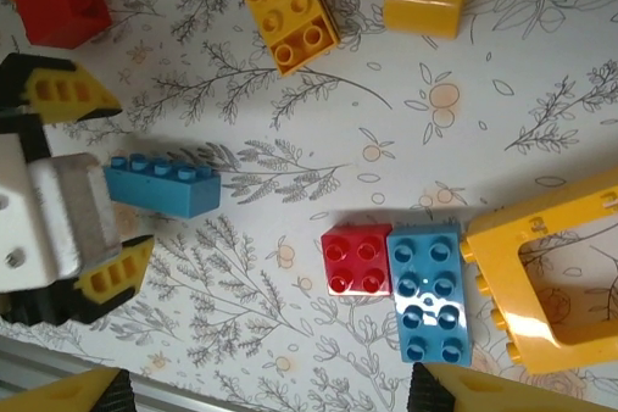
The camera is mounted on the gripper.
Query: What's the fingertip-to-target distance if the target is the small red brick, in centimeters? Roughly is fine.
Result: 15 centimeters.
